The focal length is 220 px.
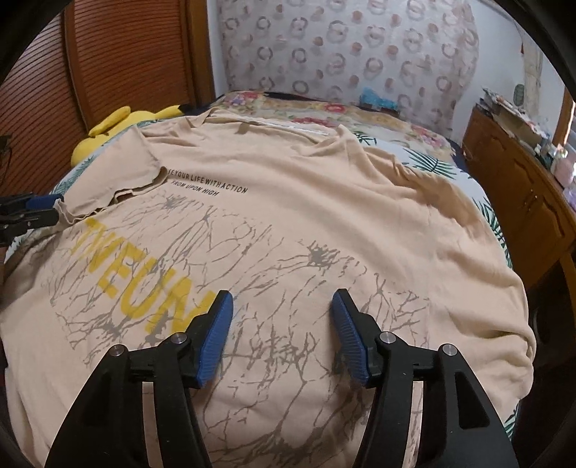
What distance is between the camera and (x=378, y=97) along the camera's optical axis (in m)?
1.427

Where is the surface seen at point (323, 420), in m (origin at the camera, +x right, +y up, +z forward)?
(0.019, -0.085, 0.077)

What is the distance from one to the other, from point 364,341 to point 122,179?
11.42 inches

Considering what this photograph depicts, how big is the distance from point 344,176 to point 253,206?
8.7 cm

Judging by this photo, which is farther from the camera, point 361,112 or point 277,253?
point 361,112

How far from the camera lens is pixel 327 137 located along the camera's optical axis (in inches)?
9.59

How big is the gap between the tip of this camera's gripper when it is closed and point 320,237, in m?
0.050

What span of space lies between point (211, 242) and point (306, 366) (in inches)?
4.05

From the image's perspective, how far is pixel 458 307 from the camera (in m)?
0.105

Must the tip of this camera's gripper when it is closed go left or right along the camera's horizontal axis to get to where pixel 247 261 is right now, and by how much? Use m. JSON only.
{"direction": "left", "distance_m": 0.024}

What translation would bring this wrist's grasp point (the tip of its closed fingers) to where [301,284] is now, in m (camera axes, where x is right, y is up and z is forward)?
(0.010, 0.009, 0.001)

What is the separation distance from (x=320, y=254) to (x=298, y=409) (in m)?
0.095

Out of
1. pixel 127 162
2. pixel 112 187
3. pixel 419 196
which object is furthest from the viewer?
pixel 127 162

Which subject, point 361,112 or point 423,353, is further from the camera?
point 361,112

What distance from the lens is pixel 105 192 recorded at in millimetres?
201

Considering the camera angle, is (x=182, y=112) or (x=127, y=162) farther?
(x=182, y=112)

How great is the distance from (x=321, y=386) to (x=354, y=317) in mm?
39

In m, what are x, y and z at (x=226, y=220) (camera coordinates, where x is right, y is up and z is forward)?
(-0.042, 0.014, 0.164)

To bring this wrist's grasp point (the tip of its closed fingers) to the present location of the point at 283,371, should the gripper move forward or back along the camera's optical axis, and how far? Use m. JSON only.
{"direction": "back", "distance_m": 0.034}

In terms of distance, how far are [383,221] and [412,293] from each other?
0.195 feet

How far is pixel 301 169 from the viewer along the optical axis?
0.197 metres

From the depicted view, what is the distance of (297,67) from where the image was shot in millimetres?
1493

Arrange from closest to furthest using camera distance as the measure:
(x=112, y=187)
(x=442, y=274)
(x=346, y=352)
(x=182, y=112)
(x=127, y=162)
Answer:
(x=346, y=352) < (x=442, y=274) < (x=112, y=187) < (x=127, y=162) < (x=182, y=112)

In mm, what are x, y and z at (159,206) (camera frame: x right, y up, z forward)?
(-111, 30, 178)

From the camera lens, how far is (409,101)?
1351mm

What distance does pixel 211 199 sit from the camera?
0.180 metres

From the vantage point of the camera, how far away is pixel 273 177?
0.639ft
